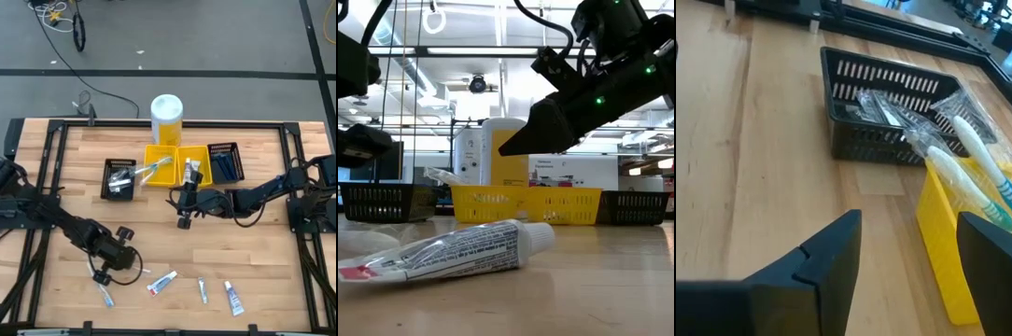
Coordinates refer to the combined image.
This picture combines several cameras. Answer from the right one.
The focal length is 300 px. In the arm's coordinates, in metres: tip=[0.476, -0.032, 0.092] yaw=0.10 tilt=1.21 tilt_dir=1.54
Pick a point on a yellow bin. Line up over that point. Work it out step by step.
Yellow bin: at (942, 244)
Spot straight below the gripper: (848, 325)
Offset right in the picture ≈ 0.052 m
Offset up in the picture ≈ 0.046 m
Picture right, in the arm's axes = (cos(yaw), sin(yaw)) = (cos(0.10), sin(0.10)) = (0.995, 0.100)
Picture up, in the arm's axes = (-sin(yaw), cos(yaw)) = (-0.100, 0.995)
Move = offset right × picture right + offset up × picture up = 0.052 × (0.995, 0.100) + 0.046 × (-0.100, 0.995) = (0.047, 0.051) m
New position = tip + move = (0.476, -0.032) + (0.047, 0.051) = (0.523, 0.019) m
Length of the move = √(0.047² + 0.051²) = 0.069 m
Lined up already (within 0.02 m)? 0.069 ≥ 0.02, so no
